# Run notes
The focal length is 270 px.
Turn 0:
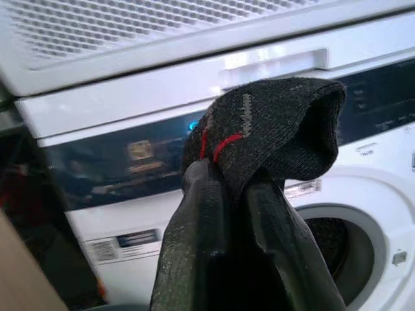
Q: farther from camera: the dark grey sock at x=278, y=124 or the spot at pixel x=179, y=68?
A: The spot at pixel x=179, y=68.
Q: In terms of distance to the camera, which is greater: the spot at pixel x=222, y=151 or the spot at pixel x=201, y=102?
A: The spot at pixel x=201, y=102.
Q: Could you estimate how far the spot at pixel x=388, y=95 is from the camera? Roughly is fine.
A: About 36 centimetres.
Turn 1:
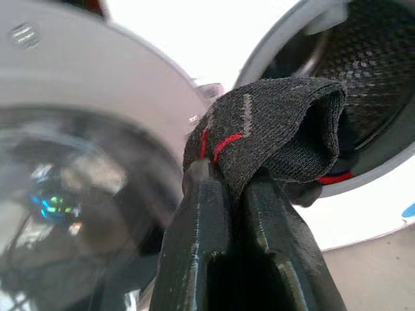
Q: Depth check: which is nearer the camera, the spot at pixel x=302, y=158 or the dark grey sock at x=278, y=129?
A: The dark grey sock at x=278, y=129.
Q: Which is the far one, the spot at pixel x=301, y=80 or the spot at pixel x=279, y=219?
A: The spot at pixel x=301, y=80.
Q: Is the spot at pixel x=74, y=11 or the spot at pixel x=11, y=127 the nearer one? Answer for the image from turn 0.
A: The spot at pixel x=74, y=11.
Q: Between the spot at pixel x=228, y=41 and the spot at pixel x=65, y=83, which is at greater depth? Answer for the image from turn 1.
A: The spot at pixel x=228, y=41.
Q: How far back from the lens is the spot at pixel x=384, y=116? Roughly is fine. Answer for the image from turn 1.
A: About 48 centimetres.
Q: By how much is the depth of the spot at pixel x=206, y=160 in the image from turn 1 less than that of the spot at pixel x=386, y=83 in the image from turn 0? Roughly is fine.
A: 26 centimetres.
